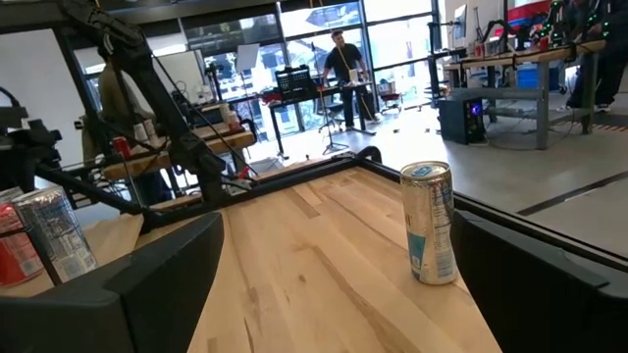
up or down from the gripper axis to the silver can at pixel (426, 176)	down
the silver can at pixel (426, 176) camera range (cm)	32.5
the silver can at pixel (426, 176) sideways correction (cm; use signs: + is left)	-10.4
